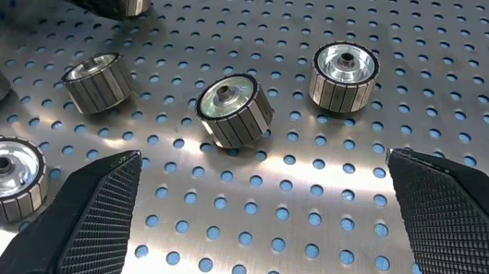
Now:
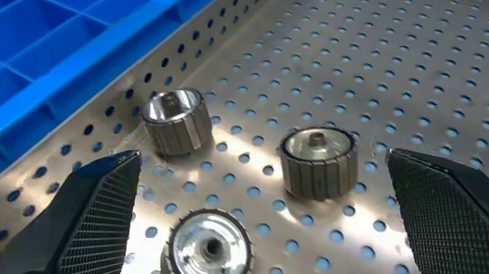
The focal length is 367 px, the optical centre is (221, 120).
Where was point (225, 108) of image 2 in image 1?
[27, 69]
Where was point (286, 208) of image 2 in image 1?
[86, 129]
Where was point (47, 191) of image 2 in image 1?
out of view
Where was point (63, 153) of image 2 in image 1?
out of view
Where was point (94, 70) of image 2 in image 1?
out of view
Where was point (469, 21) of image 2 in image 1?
out of view
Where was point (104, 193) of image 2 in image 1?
on the gripper
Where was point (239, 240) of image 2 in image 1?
[30, 156]
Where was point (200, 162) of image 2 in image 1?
[7, 118]
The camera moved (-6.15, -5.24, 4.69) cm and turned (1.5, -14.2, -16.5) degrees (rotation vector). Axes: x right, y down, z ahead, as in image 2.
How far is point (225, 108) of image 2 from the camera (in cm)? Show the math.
Match in image 1: (27, 69)
Lens distortion: small
With the camera's turn undone = (27, 69) rotated by (-1.5, 14.2, 16.5) degrees = (150, 47)
Disparity in x = 150 - 225 = -75 px
Pixels from centre = 150 - 221 = -71 px
Depth = (focal length × move right - pixels from centre × move ahead) / disparity = (367 × (-6.15) - (-71) × 4.69) / (-75) = (-2257.05 - (-332.99)) / (-75) = -1924.06 / (-75) = 25.7 cm
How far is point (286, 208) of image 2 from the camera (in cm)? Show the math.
Match in image 1: (86, 129)
Lens distortion: small
With the camera's turn undone = (86, 129) rotated by (-1.5, 14.2, 16.5) degrees = (183, 114)
Disparity in x = 183 - 286 = -103 px
Pixels from centre = 183 - 221 = -38 px
Depth = (focal length × move right - pixels from centre × move ahead) / disparity = (367 × (-6.15) - (-38) × 4.69) / (-103) = (-2257.05 - (-178.22)) / (-103) = -2078.83 / (-103) = 20.2 cm
